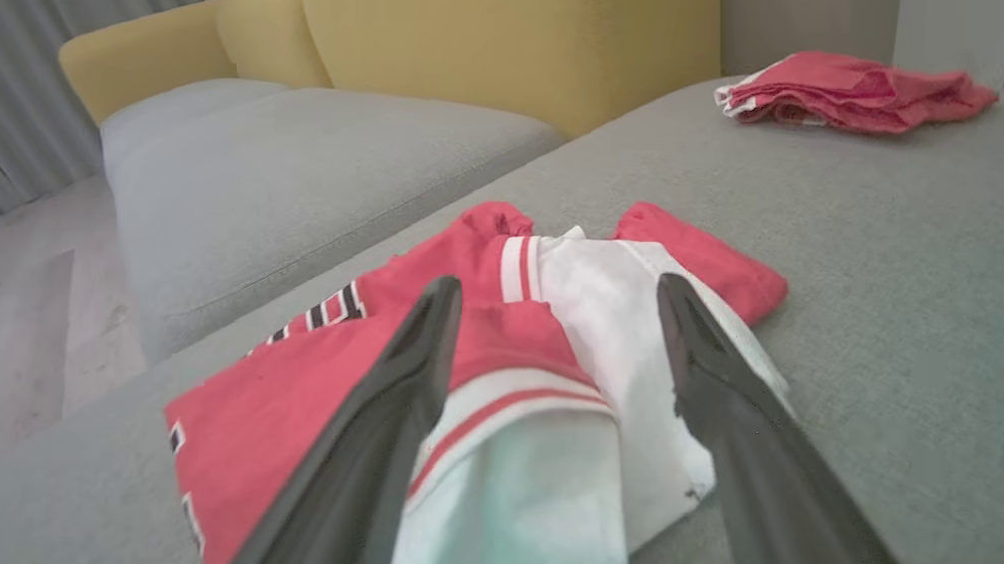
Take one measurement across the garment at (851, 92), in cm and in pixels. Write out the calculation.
Actual span: about 19.2 cm
Edge pixels: (738, 83), (991, 104)
Span in pixels = sqrt((991 - 738)^2 + (104 - 83)^2) = 254 px
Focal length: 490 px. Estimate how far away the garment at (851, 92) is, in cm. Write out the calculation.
Depth = focal length * actual span / span in pixels = 490 * 19.2 / 254 = 37.0 cm
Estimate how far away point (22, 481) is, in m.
0.236
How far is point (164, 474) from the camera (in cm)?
21.4
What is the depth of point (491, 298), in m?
0.212
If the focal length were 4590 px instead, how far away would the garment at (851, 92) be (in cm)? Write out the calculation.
Depth = focal length * actual span / span in pixels = 4590 * 19.2 / 254 = 347.0 cm
